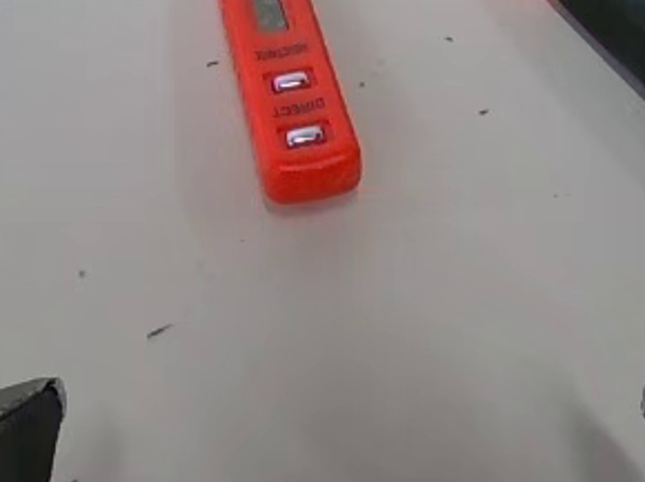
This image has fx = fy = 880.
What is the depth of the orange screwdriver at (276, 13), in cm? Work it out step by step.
Real size: about 1.6 cm
Opposite edges: (225, 27), (311, 5)
Apparent size = sqrt((311 - 225)^2 + (27 - 5)^2) = 89 px
Depth = focal length * real size / apparent size = 880 * 1.6 / 89 = 15.8 cm
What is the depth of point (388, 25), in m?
0.16
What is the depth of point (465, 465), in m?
0.12
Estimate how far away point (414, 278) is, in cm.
13.7
